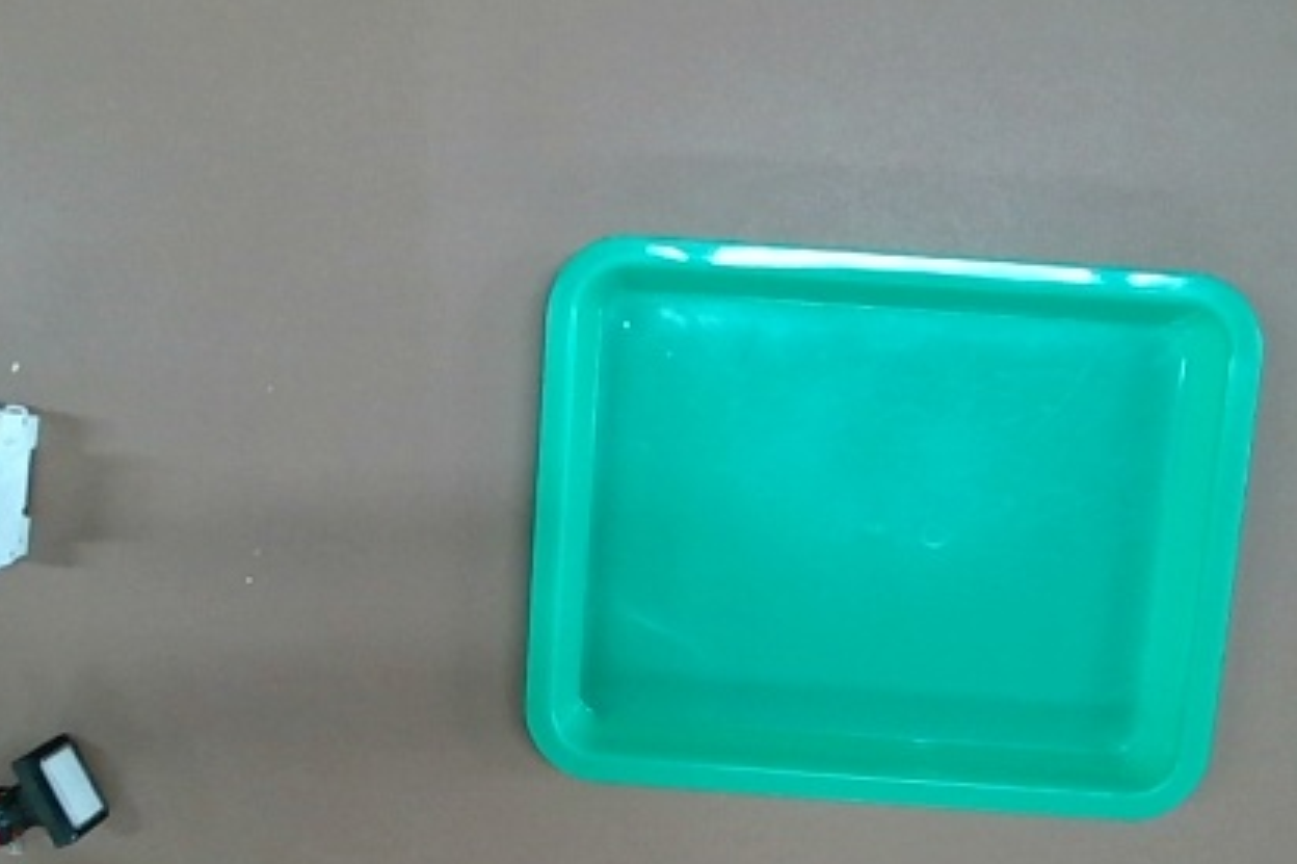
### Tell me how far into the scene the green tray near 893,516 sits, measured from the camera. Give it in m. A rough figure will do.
0.60 meters, roughly.

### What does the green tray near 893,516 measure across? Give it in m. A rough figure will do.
0.33 meters, roughly.

